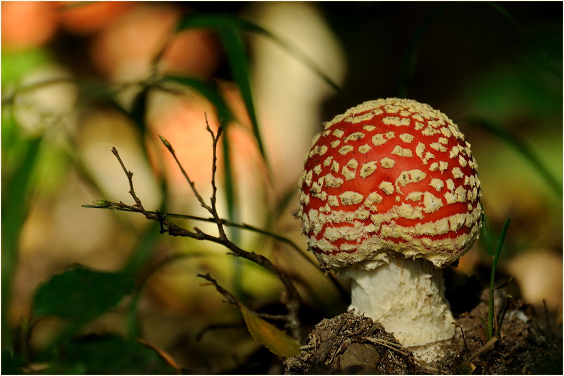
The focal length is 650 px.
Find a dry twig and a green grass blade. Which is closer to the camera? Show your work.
Dry twig: at (221, 238), depth: about 20.1 cm
Green grass blade: at (255, 29), depth: about 26.5 cm
Depths: 20.1 < 26.5
Answer: dry twig
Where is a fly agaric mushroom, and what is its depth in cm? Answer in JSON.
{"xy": [392, 213], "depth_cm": 19.8}
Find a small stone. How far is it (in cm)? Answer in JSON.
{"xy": [360, 357], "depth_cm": 19.5}
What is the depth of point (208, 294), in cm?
35.6
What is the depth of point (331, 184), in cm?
20.3
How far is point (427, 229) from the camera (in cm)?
19.8
